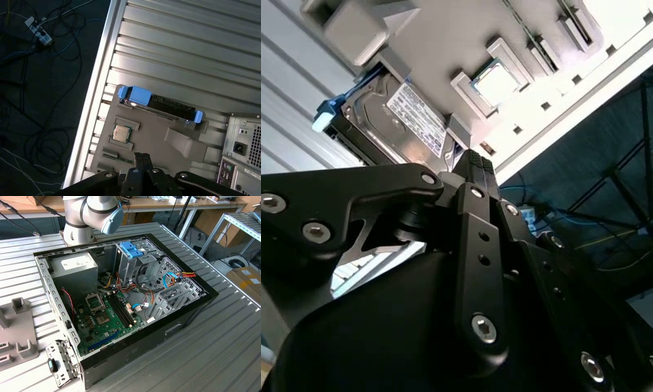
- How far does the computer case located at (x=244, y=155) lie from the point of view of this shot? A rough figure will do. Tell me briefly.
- Around 32cm.
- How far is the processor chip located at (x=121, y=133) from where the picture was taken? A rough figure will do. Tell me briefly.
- 35cm, roughly.
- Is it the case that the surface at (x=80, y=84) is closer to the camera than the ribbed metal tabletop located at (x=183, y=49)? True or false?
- False.
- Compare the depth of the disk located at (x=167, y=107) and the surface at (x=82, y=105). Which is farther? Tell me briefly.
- The surface at (x=82, y=105), I'd say.
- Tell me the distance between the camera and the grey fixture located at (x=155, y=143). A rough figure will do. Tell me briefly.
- It's about 37cm away.
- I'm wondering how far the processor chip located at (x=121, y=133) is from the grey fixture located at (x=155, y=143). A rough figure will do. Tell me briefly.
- Best guess: 8cm.
